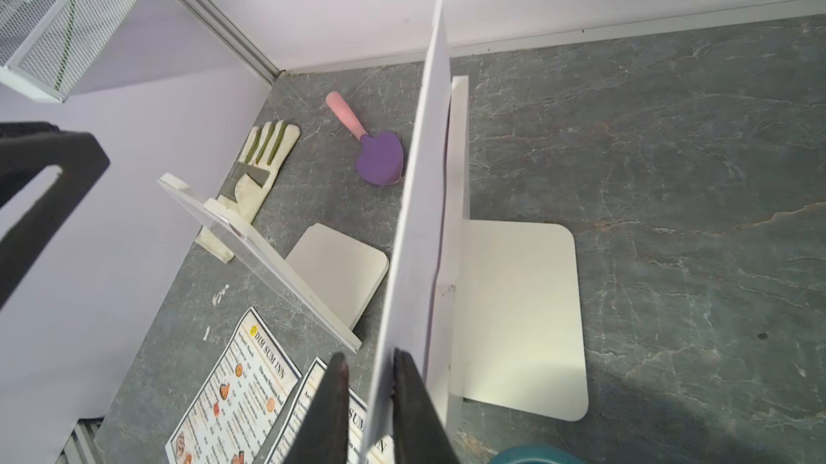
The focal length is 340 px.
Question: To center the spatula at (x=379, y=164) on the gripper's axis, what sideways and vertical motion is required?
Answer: right by 0.015 metres, then down by 0.097 metres

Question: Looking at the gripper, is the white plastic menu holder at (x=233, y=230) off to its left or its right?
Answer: left

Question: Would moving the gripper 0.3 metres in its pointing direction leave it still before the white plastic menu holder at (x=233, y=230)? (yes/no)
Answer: no

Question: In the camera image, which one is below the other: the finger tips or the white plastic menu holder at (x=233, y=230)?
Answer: the finger tips

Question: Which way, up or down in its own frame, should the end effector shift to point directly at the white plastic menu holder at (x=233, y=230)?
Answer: down

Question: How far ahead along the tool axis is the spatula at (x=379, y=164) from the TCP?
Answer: around 0.365 metres

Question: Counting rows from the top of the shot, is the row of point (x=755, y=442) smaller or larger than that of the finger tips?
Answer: larger

